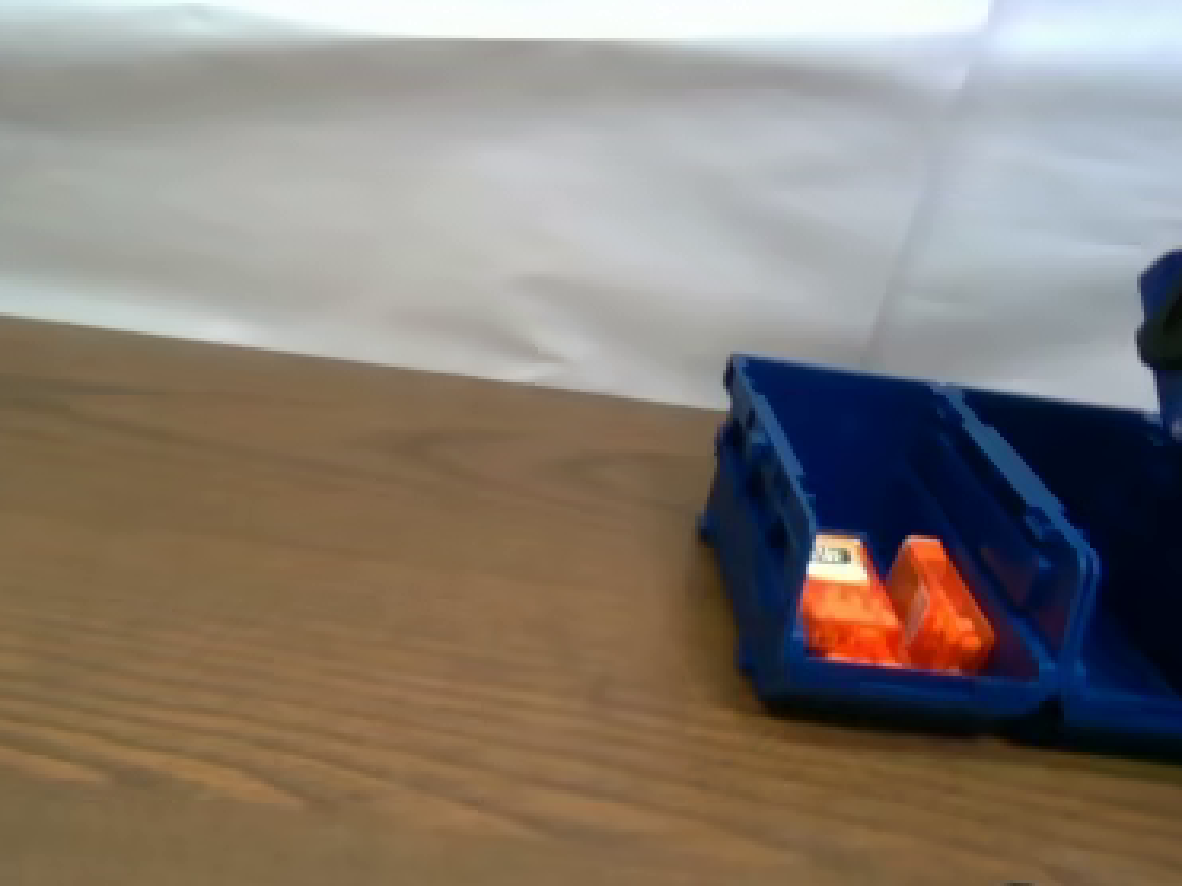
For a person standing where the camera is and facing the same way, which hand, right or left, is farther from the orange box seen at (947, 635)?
left
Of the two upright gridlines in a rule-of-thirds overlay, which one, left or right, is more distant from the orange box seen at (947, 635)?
left
